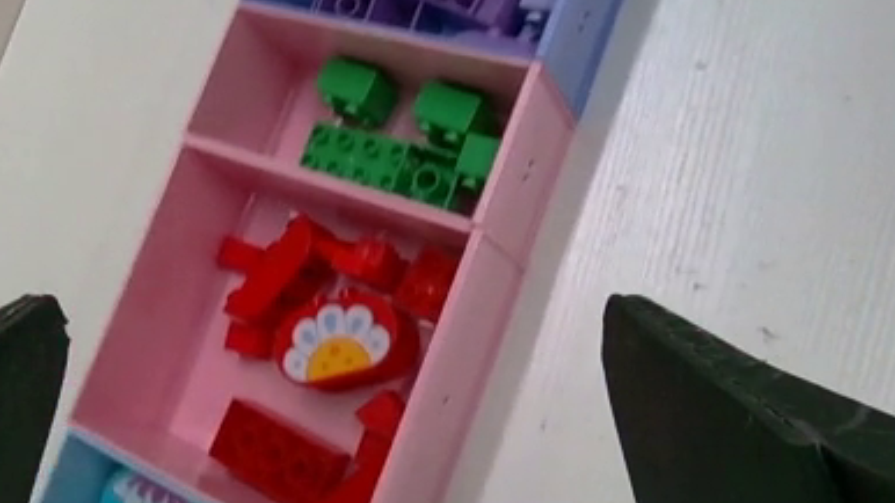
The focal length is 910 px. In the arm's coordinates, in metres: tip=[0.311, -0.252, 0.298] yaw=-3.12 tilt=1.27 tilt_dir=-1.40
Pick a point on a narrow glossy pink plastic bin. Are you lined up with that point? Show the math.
Narrow glossy pink plastic bin: pixel (161, 378)
Spot straight below the gripper: (634, 453)
Gap right in the picture: about -0.232 m
Gap up in the picture: about 0.047 m
Picture right, in the arm's axes = (cos(yaw), sin(yaw)) = (cos(-3.12), sin(-3.12)) = (-1.000, -0.022)
Picture up, in the arm's axes = (-sin(yaw), cos(yaw)) = (0.022, -1.000)
Move = gap right * picture right + gap up * picture up = -0.232 * (-1.000, -0.022) + 0.047 * (0.022, -1.000) = (0.233, -0.042) m
New position = tip + move = (0.311, -0.252) + (0.233, -0.042) = (0.544, -0.294) m
Length of the move = sqrt(0.233^2 + (-0.042)^2) = 0.237 m
Lined up (within 0.02 m)? 0.237 >= 0.02, so no
